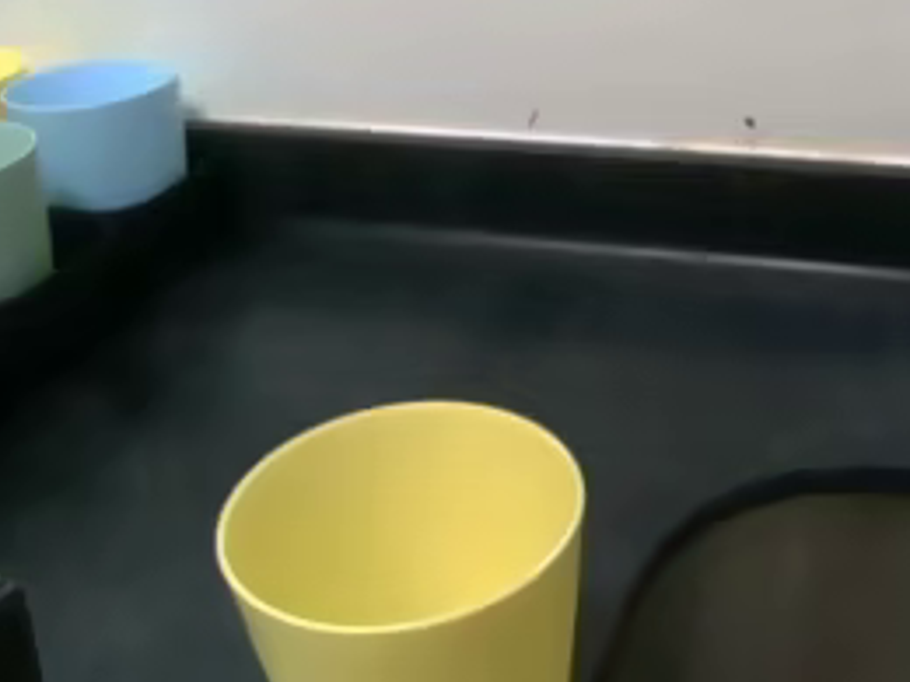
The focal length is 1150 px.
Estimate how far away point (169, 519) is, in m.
0.38
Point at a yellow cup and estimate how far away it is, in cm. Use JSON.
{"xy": [397, 547], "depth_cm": 29.2}
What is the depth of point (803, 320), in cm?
47.9
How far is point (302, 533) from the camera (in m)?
0.27
